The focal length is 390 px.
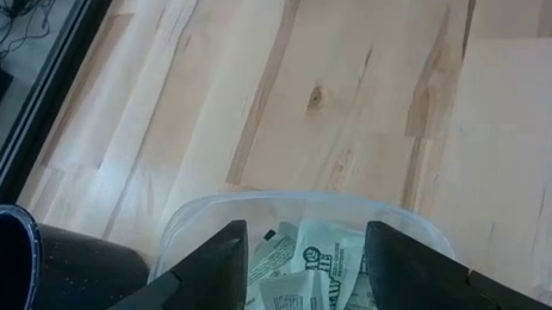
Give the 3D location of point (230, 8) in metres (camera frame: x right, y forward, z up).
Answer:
(-0.038, 0.326, 0.122)

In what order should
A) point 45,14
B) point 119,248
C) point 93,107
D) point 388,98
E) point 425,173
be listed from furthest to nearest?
1. point 45,14
2. point 93,107
3. point 119,248
4. point 388,98
5. point 425,173

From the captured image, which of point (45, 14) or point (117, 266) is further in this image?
point (45, 14)

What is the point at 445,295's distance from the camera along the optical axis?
66mm

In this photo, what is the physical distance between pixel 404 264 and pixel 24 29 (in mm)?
3076

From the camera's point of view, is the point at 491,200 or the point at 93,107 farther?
the point at 93,107

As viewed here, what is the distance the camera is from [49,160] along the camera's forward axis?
360 mm

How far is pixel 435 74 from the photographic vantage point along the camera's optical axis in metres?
0.223

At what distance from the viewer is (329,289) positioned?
0.187 m

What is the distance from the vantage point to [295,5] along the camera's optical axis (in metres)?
0.294

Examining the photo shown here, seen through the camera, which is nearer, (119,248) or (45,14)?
(119,248)

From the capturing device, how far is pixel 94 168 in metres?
0.326

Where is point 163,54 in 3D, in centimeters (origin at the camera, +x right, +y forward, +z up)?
(-9.9, 34.3, 8.9)

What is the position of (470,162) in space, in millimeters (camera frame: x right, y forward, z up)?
(99, 196, -4)

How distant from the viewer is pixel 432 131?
0.211 m

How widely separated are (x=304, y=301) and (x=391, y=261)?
11.0cm

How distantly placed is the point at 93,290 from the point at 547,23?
0.926 feet

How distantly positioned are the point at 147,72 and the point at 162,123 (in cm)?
6.4

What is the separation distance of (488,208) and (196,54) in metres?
0.245

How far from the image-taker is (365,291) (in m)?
0.187

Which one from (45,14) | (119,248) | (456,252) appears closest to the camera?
(456,252)

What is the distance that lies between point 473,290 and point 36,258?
0.625 feet

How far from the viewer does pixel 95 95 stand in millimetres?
366
